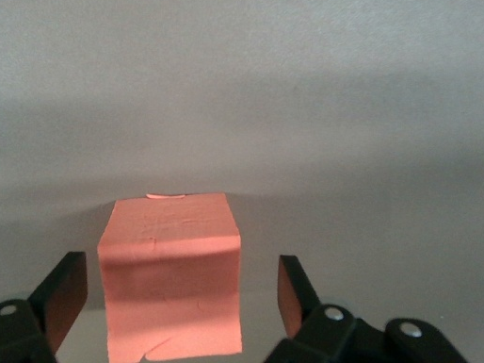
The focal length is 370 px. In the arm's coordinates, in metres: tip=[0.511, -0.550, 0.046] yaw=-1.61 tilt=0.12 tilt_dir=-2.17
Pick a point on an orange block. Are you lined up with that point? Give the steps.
Orange block: pixel (171, 272)
Where the gripper would land: (182, 278)
Offset right in the image: about -0.004 m
Offset up in the image: about 0.008 m
Image right, in the arm's axes = (cos(yaw), sin(yaw)) = (cos(-1.61), sin(-1.61)) = (-0.039, -0.999)
Image up, in the arm's axes = (-sin(yaw), cos(yaw)) = (0.999, -0.039)
Move = offset right * image right + offset up * image up = -0.004 * (-0.039, -0.999) + 0.008 * (0.999, -0.039) = (0.008, 0.004) m
Goal = tip + move = (0.511, -0.550) + (0.008, 0.004) = (0.519, -0.546) m
Distance to move = sqrt(0.008^2 + 0.004^2) = 0.009 m
Lined up (within 0.02 m)? 0.009 < 0.02, so yes
